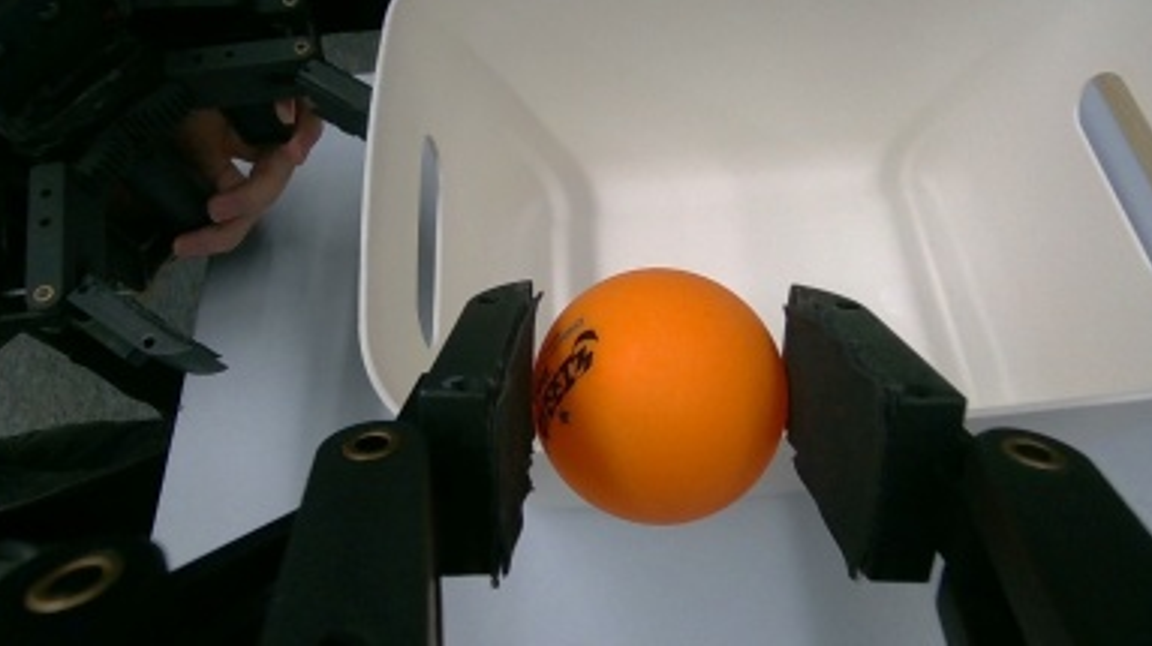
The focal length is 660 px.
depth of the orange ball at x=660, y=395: 8.0 cm
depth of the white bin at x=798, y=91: 30.4 cm
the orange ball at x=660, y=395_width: 3.5 cm
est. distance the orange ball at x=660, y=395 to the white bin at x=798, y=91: 26.2 cm
